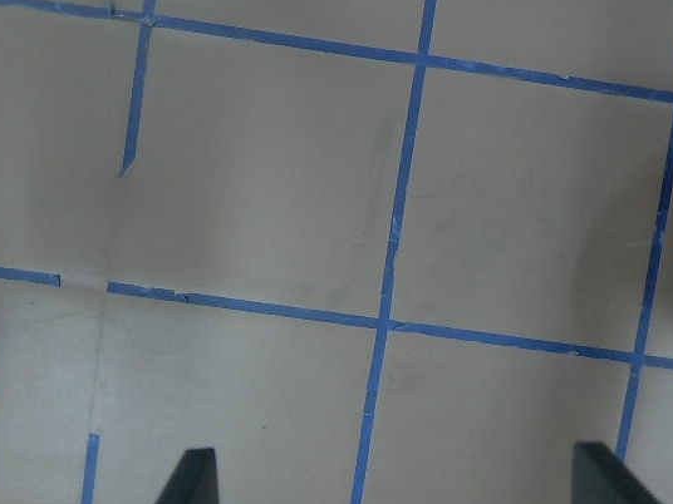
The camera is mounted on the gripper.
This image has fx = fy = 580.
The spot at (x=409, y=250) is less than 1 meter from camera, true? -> Yes
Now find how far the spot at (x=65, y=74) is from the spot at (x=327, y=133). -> Roughly 23.3 centimeters
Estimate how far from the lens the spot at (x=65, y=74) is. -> Roughly 51.2 centimeters
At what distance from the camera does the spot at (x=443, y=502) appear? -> Roughly 54.2 centimeters
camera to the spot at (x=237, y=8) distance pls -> Roughly 50.7 centimeters
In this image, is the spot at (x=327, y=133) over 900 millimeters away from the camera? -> No
